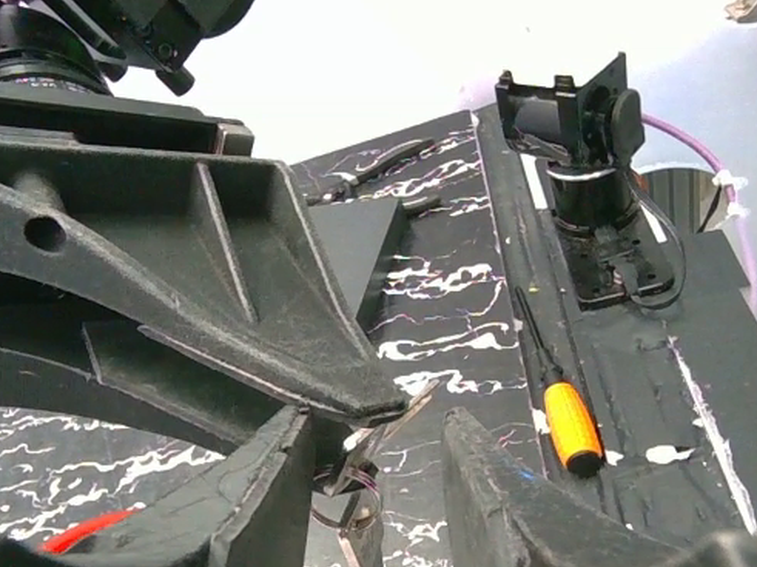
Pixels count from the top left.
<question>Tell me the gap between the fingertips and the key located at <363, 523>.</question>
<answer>Looks like 2.6 centimeters.</answer>
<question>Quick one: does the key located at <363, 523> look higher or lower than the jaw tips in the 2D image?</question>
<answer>The key located at <363, 523> is lower in the 2D image.</answer>
